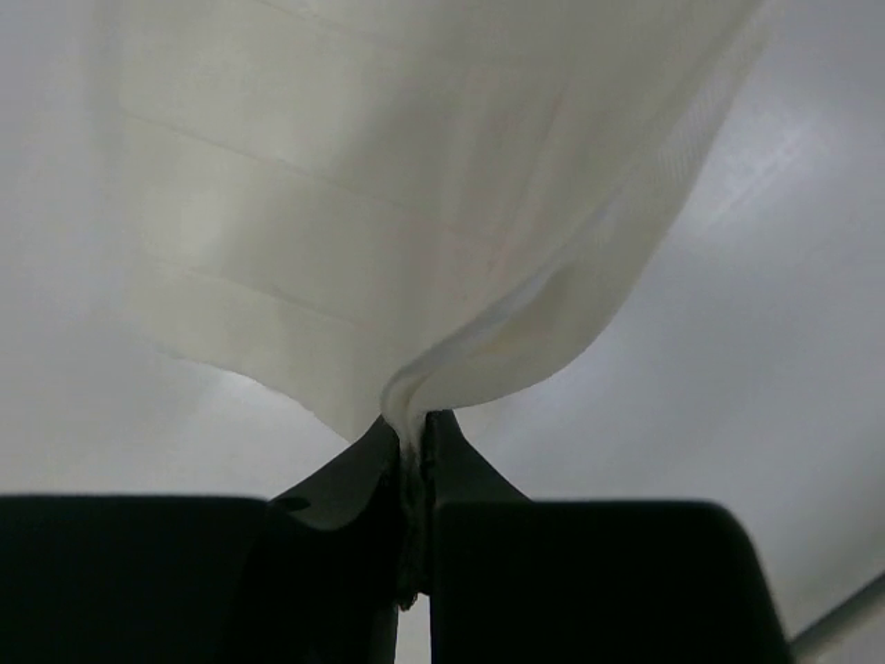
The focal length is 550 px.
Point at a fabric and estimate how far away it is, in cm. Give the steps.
Location: (394, 204)
Endpoints: (132, 222), (669, 222)
Size in pixels = 669 - 132 = 537 px
Physical size ≈ 23.2 cm
Depth = focal length * physical size / size in pixels = 550 * 23.2 / 537 = 23.8 cm
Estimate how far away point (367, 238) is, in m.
0.230
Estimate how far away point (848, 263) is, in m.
0.251
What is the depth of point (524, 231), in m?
0.233
